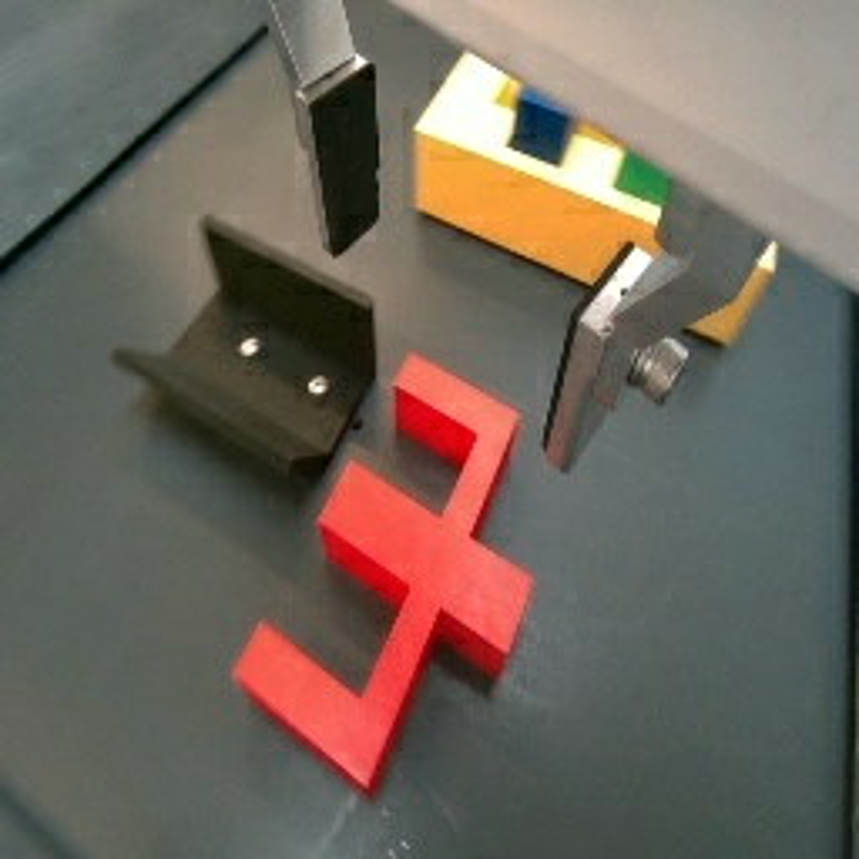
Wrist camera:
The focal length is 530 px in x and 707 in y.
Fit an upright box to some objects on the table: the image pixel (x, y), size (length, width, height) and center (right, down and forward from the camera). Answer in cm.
- red plastic block: [444, 585]; [15.3, 9.9, 3.0]; [-0.4, 5.2, 25.8] cm
- black angled bracket: [280, 364]; [11.8, 8.6, 4.7]; [-10.2, -3.0, 30.0] cm

